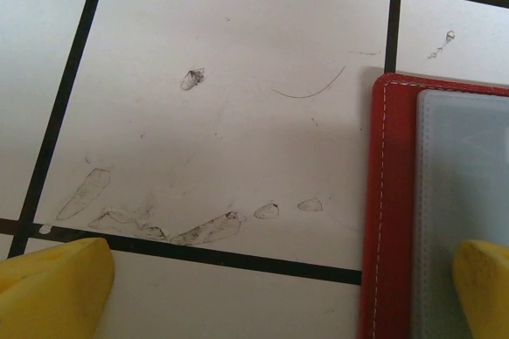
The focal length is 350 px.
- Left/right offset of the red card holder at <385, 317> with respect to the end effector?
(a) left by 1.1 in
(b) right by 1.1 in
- b
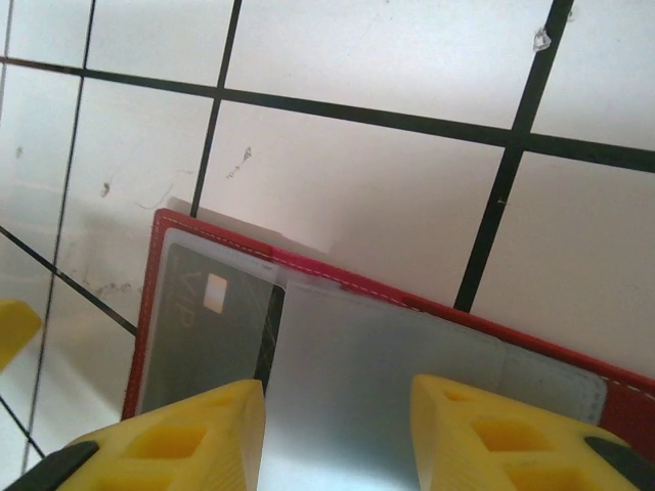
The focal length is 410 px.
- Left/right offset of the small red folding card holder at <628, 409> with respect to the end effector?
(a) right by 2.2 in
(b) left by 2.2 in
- a
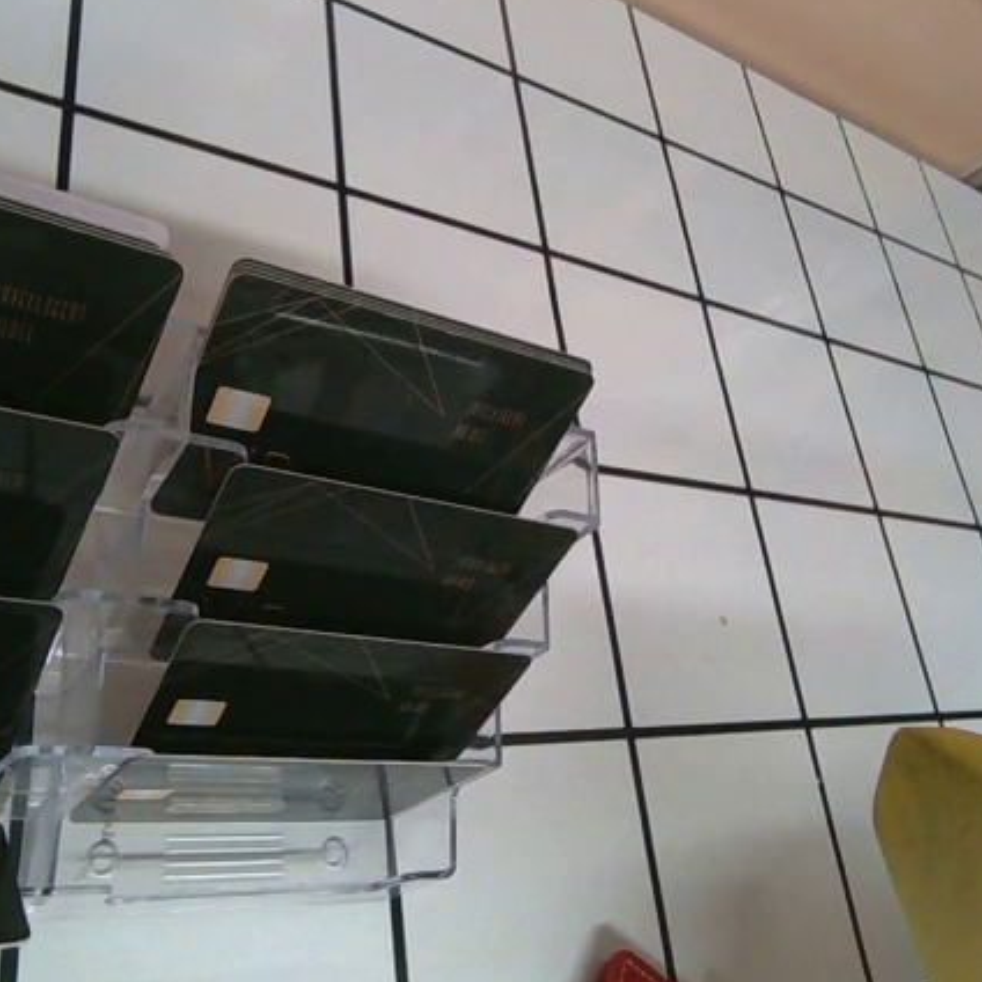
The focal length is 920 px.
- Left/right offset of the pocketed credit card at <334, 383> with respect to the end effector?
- Left by 0.7 in
